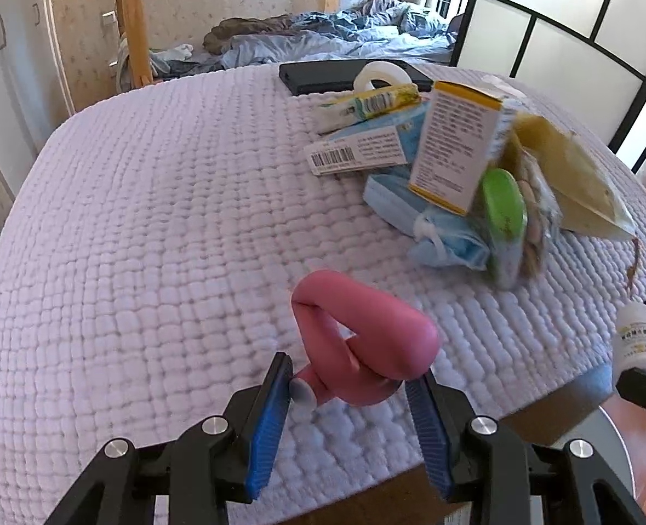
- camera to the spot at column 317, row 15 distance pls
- Around 1900 millimeters
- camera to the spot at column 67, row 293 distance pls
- Around 156 millimeters
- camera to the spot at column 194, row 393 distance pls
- Around 132 millimeters
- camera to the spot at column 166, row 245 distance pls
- Around 180 millimeters
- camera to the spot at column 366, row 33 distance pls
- Around 1675 millimeters
